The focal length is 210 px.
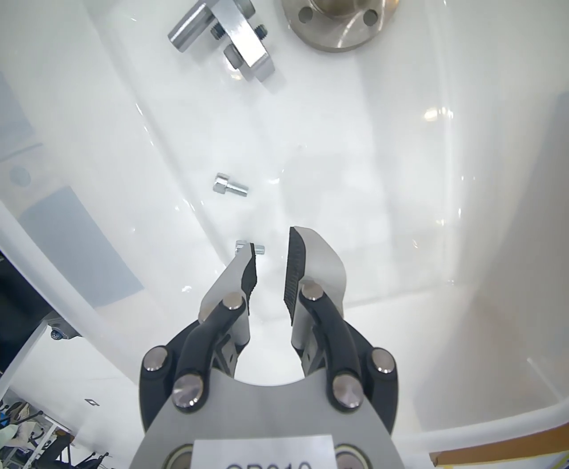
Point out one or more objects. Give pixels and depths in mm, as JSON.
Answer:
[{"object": "round flange", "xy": [339, 19], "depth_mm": 91}, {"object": "metal bracket", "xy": [244, 39], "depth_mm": 90}]

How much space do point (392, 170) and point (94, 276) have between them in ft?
0.909

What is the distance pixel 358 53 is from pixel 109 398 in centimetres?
197.4

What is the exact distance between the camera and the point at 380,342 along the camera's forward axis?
20.8 cm

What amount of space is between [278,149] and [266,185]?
0.026 meters

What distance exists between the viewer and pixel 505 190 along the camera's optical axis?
0.422 ft

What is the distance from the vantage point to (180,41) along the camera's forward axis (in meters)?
0.098

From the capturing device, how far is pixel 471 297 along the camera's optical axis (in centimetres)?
17.2

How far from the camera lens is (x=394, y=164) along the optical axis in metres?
0.132

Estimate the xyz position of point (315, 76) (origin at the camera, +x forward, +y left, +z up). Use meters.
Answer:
(0.115, -0.022, 0.088)

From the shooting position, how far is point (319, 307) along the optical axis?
81 mm

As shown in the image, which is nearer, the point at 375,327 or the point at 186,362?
the point at 186,362

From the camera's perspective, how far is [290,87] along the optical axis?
119 mm

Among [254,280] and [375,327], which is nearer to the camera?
[254,280]

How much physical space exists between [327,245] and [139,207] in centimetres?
14.9

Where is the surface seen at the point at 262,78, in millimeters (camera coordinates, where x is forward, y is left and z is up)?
(113, 7, 86)

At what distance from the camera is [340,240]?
163 millimetres
